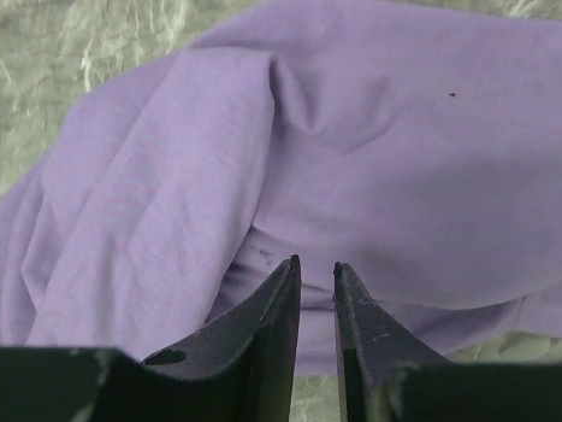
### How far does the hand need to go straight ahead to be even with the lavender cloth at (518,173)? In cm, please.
6.1

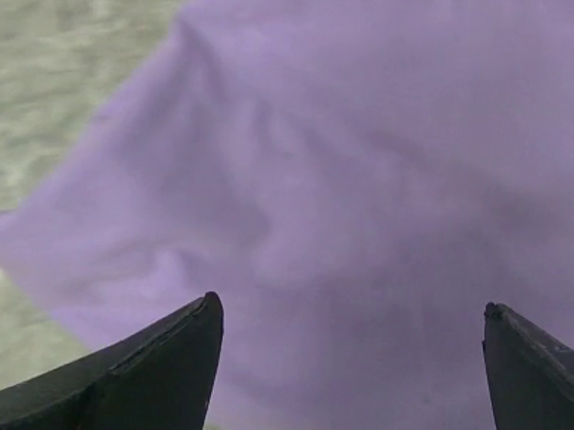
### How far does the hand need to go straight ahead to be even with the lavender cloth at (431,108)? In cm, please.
12.3

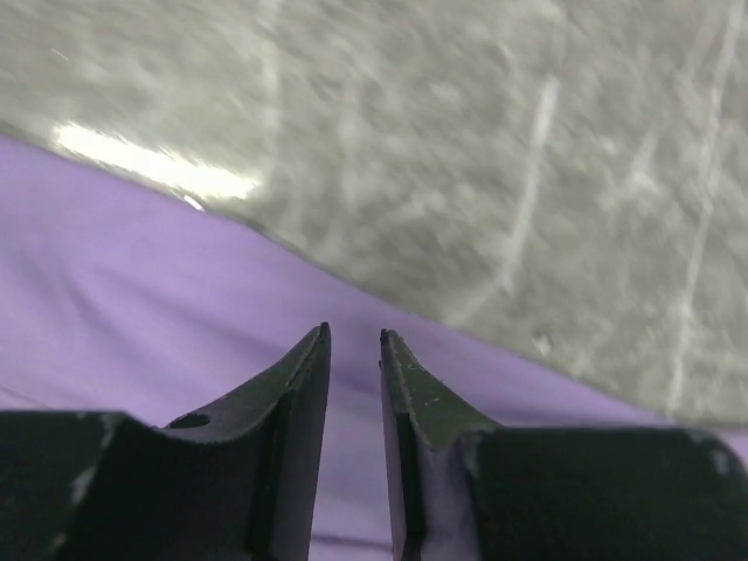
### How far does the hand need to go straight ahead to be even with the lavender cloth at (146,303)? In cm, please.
2.9

